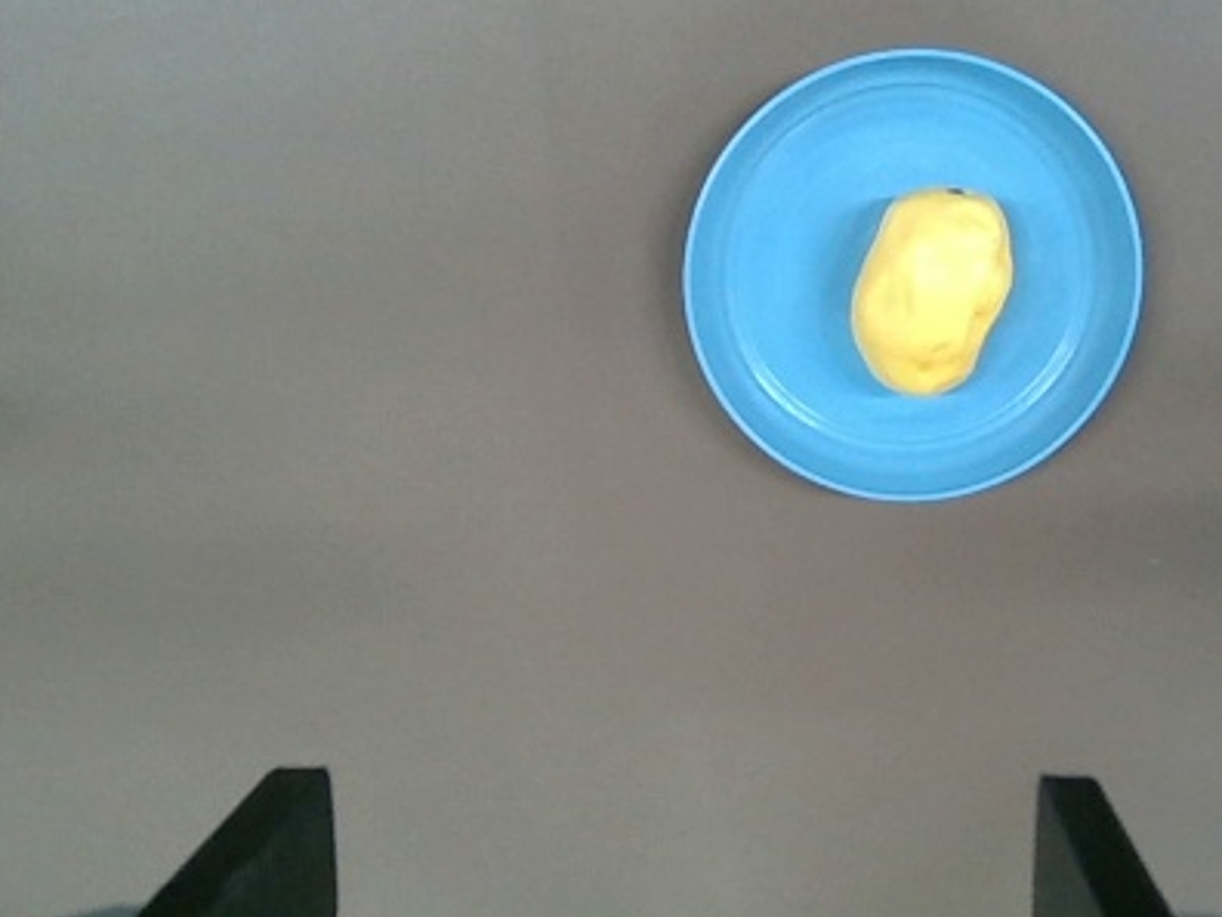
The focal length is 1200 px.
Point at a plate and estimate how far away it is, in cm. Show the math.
Pixel: (881, 128)
Endpoints: (683, 274), (1143, 274)
Size in pixels = 1143 − 683 = 460 px
Real size ≈ 20.1 cm
Distance = focal length × real size ÷ size in pixels = 1200 × 20.1 ÷ 460 = 52.4 cm
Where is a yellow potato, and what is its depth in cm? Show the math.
Pixel: (936, 276)
Endpoints: (889, 387), (972, 194)
Size in pixels = √((972 − 889)² + (387 − 194)²) = 210 px
Real size ≈ 8.8 cm
Distance = focal length × real size ÷ size in pixels = 1200 × 8.8 ÷ 210 = 50.3 cm
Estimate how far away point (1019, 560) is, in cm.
56.5
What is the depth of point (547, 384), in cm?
55.3
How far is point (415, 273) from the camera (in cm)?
54.3
